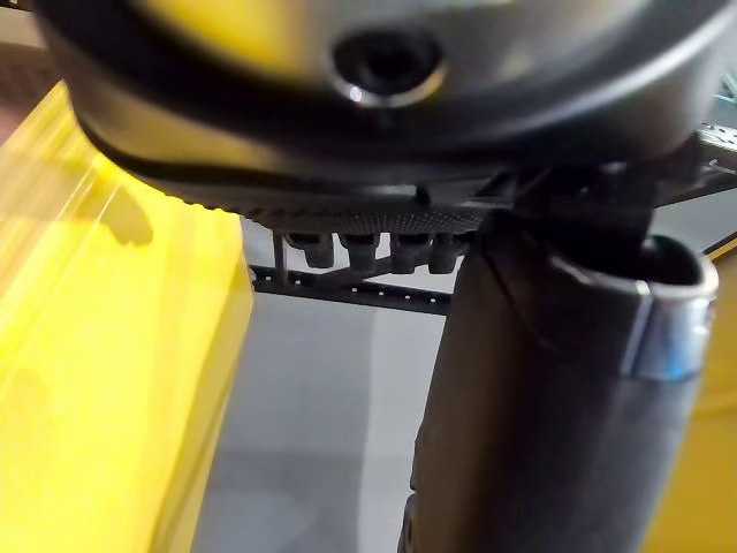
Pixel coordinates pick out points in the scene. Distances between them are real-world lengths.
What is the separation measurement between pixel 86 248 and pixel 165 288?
4.28 inches

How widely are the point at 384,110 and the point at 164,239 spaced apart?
0.29 meters

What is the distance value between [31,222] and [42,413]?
0.09 meters

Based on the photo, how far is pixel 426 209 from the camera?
2.44 inches

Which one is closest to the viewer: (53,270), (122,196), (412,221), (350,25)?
(350,25)

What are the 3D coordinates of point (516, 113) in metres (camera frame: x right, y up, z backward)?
(0.017, 0.023, -0.043)

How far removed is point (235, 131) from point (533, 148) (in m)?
0.04

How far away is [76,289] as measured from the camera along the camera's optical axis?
18.2 cm

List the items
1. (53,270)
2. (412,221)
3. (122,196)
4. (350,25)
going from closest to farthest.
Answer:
1. (350,25)
2. (412,221)
3. (53,270)
4. (122,196)

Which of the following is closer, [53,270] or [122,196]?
[53,270]

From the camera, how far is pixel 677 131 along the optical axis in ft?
0.16

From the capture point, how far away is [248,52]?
0.130 ft

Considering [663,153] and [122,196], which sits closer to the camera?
[663,153]

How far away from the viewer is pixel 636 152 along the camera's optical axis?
5.0cm

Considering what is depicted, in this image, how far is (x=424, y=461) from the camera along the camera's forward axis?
81 millimetres

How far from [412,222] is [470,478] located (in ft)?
0.16

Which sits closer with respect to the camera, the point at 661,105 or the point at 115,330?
the point at 661,105

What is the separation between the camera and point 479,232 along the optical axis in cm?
7.0

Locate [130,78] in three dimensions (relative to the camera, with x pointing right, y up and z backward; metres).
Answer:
(-0.030, 0.025, -0.040)

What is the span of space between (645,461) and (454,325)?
3.7cm

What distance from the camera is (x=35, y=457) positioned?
16.3 cm

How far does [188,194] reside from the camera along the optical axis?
5.8cm

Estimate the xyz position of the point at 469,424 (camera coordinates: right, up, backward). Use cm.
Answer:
(1.6, -2.4, -6.3)
